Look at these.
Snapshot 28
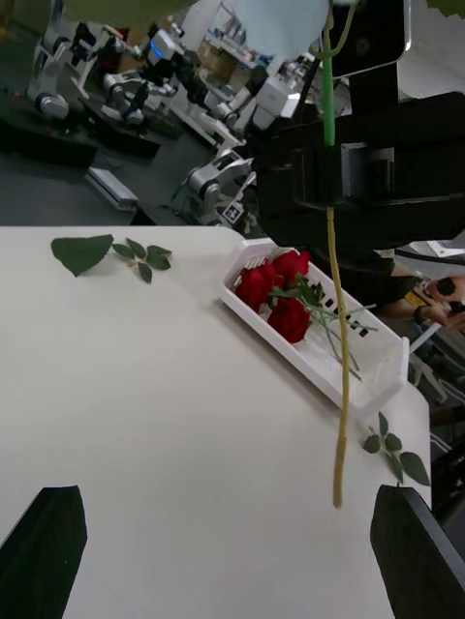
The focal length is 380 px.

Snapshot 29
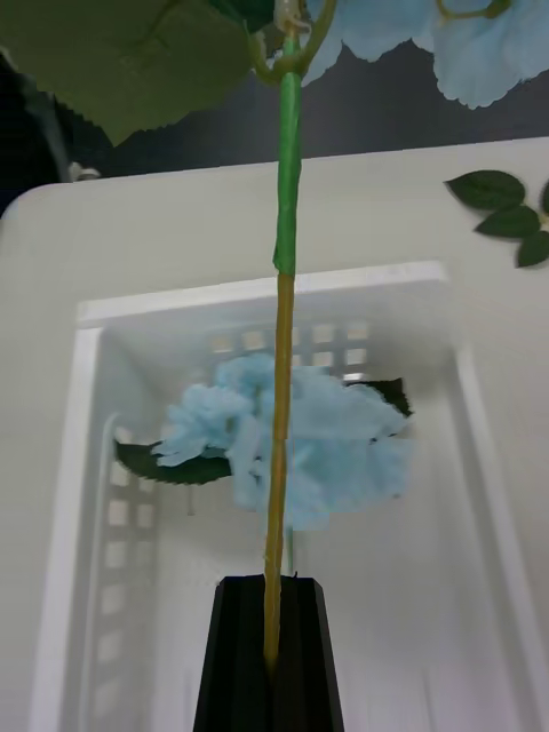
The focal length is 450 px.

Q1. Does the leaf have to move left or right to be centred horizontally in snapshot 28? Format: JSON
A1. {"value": "right"}

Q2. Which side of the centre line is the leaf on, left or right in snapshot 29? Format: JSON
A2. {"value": "right"}

